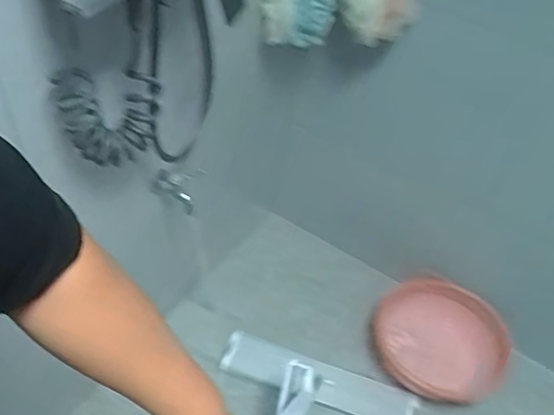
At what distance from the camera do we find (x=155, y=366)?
17.05 inches

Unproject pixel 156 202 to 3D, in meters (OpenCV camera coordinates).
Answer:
(-0.253, -0.010, 1.105)

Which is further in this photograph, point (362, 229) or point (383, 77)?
point (362, 229)

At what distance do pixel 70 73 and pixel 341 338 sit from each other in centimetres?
104.2

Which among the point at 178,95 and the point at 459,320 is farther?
the point at 459,320

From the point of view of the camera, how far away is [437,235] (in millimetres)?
1607

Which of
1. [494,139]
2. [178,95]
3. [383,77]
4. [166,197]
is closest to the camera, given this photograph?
[178,95]

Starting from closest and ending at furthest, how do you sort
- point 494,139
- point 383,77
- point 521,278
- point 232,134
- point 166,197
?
point 166,197, point 383,77, point 494,139, point 232,134, point 521,278

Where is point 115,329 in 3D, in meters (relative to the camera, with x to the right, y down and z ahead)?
(-0.128, 0.097, 0.409)

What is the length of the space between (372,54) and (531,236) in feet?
2.37

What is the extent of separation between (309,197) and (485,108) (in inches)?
20.88

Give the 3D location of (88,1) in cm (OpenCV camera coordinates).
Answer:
(-21.2, -23.2, 59.8)

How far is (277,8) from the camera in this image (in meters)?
1.10

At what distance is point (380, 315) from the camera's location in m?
1.49

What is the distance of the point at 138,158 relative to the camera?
0.83 metres

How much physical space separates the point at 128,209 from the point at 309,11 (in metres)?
0.51

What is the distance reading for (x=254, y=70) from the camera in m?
1.27

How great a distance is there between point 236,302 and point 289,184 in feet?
1.23

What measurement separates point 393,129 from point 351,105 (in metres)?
0.12

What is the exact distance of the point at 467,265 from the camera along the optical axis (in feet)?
5.43

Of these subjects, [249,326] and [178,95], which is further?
[249,326]

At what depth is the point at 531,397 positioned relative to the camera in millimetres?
1506

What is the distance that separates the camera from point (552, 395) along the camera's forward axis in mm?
1512
